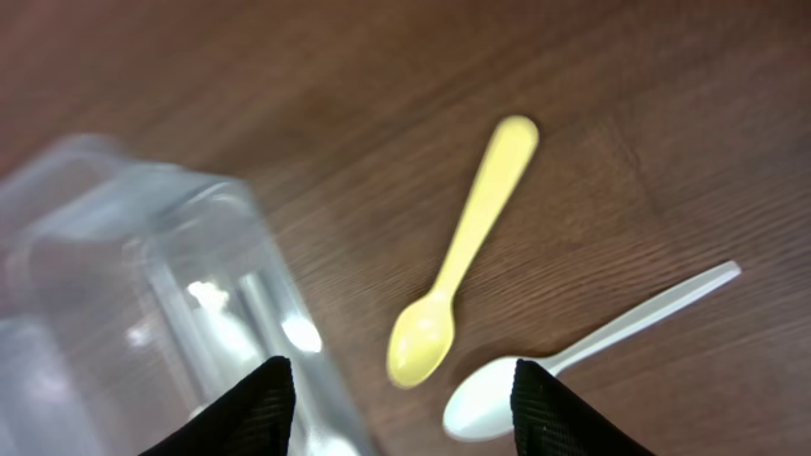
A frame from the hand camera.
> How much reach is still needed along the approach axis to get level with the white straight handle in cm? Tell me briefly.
Something like 10.2 cm.
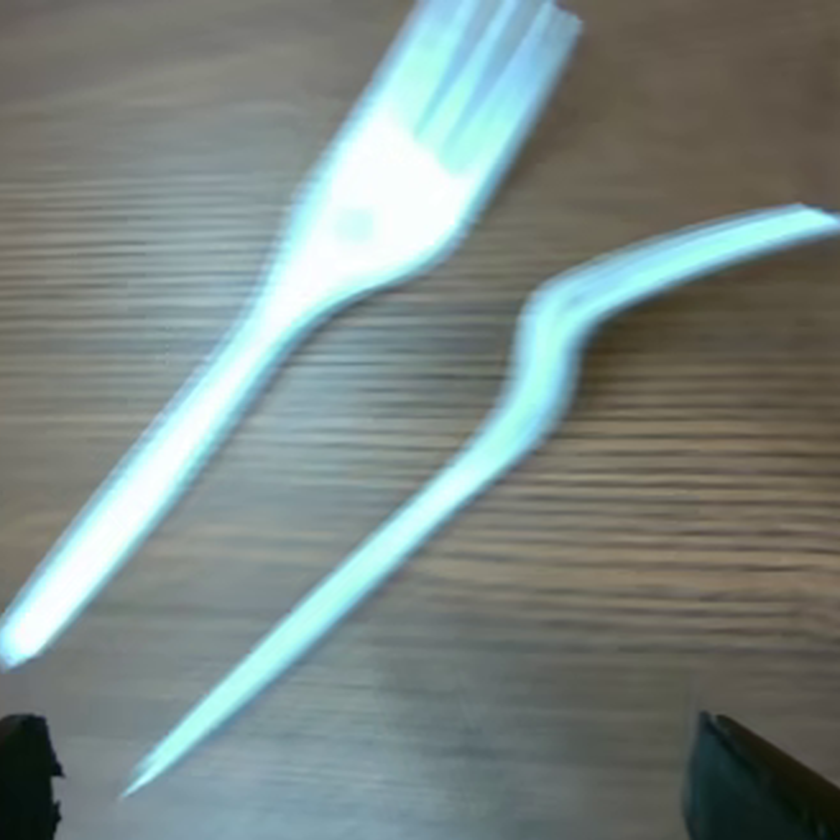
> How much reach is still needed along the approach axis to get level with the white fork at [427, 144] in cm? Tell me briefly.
Something like 9.4 cm.
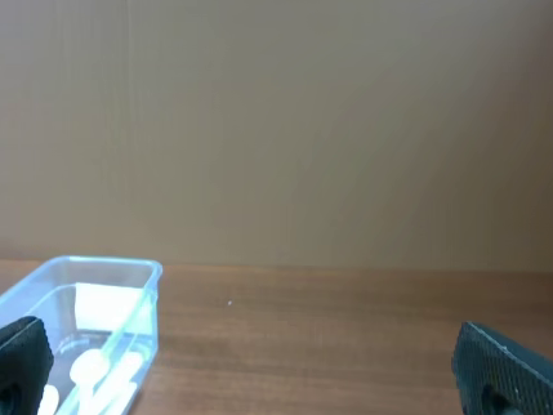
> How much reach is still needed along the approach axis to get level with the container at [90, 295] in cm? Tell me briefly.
Something like 30.2 cm.
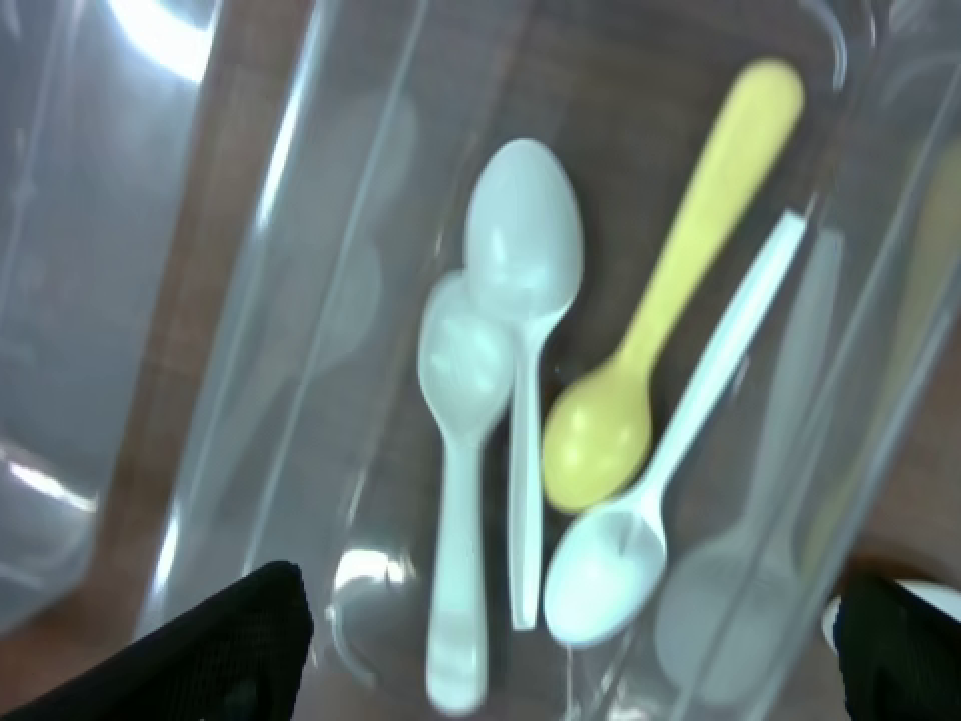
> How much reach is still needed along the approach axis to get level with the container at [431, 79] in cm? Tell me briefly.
Something like 16.8 cm.
